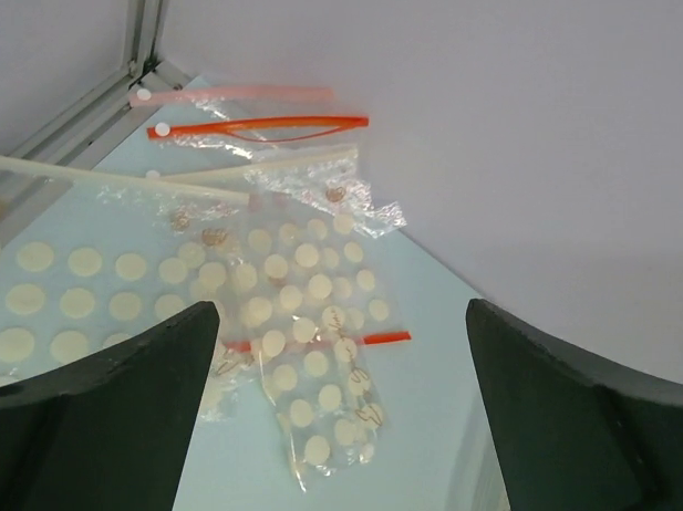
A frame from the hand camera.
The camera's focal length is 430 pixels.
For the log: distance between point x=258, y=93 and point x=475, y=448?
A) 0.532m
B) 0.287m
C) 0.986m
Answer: A)
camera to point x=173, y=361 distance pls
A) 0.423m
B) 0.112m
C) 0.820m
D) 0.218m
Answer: B)
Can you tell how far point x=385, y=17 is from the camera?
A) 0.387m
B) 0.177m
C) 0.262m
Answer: A)
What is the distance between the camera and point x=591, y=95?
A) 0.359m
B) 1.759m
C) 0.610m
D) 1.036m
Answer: A)
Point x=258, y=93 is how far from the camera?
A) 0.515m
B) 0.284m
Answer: A)
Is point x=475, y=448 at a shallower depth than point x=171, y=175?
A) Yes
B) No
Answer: B)
